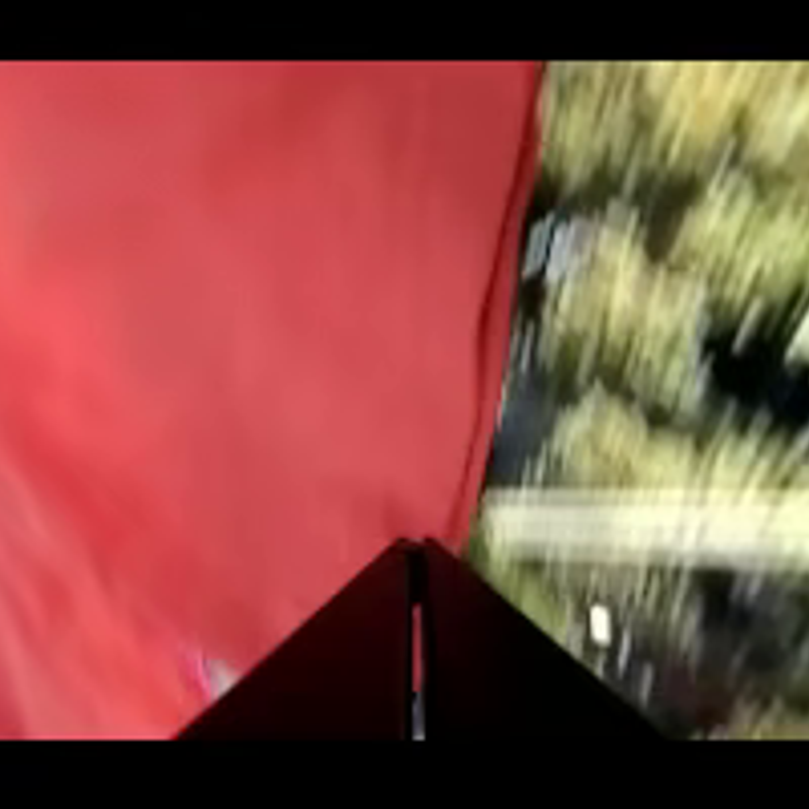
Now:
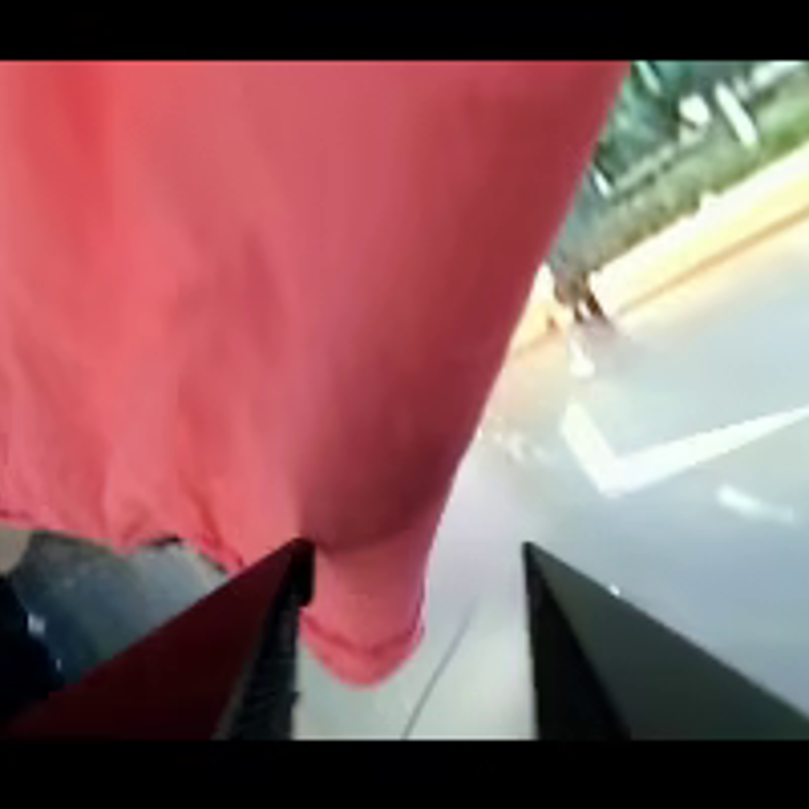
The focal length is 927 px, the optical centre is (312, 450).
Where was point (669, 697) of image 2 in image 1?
on the gripper
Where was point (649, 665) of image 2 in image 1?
on the gripper
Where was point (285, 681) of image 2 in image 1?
on the gripper
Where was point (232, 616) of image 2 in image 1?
on the gripper
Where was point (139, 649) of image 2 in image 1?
on the gripper
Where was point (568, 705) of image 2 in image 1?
on the gripper
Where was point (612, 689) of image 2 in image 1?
on the gripper
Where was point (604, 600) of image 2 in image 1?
on the gripper
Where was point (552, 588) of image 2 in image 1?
on the gripper
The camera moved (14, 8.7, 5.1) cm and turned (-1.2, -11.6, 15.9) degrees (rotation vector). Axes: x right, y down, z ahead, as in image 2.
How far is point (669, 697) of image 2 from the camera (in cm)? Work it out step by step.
Match in image 1: it moves with the camera, so can't triangulate
Depth ≈ 10.7 cm
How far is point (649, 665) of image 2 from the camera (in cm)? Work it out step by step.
Match in image 1: it moves with the camera, so can't triangulate
Depth ≈ 11.5 cm
